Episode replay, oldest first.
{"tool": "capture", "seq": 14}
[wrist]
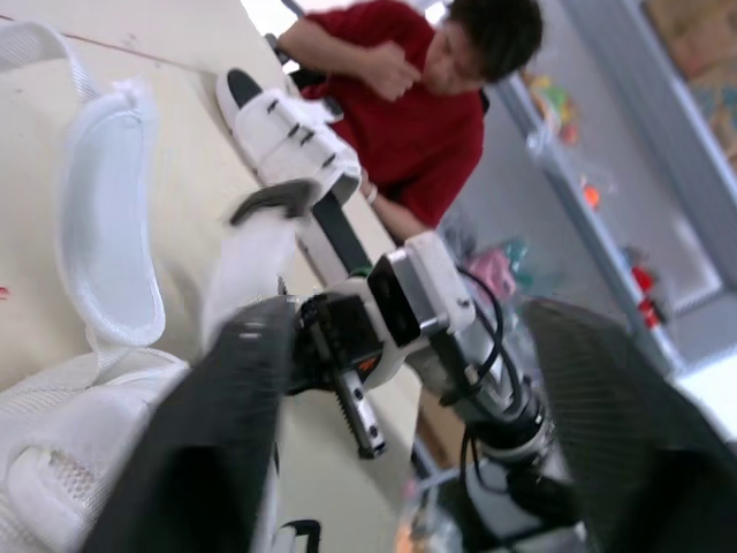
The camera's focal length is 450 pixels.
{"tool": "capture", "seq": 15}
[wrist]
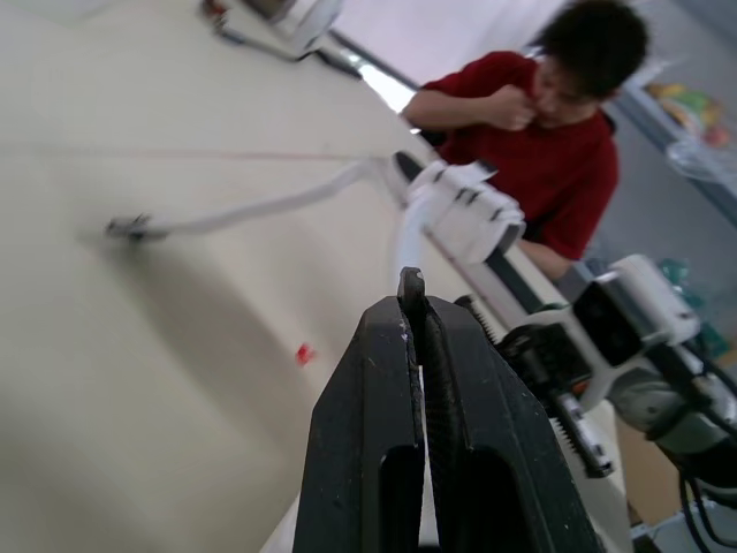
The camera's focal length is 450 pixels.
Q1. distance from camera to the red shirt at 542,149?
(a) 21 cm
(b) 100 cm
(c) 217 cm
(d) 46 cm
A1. (b) 100 cm

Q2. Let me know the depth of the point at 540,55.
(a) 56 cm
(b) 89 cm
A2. (b) 89 cm

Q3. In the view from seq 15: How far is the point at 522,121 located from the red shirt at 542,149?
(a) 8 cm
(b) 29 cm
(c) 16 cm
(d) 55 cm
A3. (a) 8 cm

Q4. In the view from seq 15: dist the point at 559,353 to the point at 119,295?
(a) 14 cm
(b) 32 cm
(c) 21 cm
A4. (c) 21 cm

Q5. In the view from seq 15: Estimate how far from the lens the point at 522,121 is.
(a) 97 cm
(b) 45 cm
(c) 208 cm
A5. (a) 97 cm

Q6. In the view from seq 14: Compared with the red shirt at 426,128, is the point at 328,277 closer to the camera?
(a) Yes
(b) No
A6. (a) Yes

